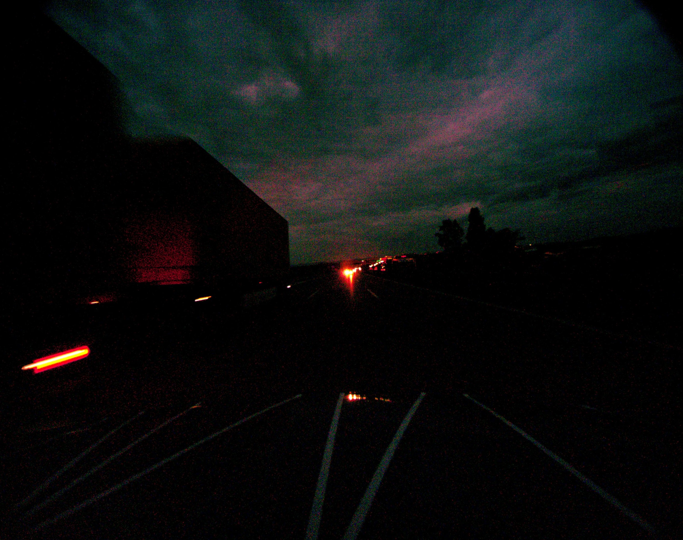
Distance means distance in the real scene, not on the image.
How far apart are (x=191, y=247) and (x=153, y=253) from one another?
0.79 meters

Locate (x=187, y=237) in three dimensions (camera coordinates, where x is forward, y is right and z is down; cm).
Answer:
(442, -287, -64)

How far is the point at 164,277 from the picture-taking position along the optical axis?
4443 millimetres

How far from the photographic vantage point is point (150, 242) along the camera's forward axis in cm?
450

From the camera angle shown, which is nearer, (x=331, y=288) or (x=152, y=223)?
(x=152, y=223)

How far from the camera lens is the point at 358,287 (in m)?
20.9

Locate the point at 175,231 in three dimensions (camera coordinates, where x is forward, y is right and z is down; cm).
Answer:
(447, -312, -76)

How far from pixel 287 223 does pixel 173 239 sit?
727cm

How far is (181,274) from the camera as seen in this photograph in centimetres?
448

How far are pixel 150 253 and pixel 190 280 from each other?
933 millimetres

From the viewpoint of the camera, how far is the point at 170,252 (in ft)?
14.8

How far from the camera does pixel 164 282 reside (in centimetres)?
446

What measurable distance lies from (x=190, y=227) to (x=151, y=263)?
1024 mm

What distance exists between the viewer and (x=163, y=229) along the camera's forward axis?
4.48 meters

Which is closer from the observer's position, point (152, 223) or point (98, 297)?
point (98, 297)

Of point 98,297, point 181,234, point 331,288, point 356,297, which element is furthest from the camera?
point 331,288

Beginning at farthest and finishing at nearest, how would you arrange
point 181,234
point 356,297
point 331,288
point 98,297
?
point 331,288
point 356,297
point 181,234
point 98,297

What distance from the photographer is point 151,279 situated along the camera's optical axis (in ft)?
14.7

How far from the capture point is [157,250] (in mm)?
4531

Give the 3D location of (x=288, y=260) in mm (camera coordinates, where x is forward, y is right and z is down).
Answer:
(11568, -2620, -590)

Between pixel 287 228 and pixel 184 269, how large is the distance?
7.37 meters

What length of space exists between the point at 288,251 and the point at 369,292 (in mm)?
7199
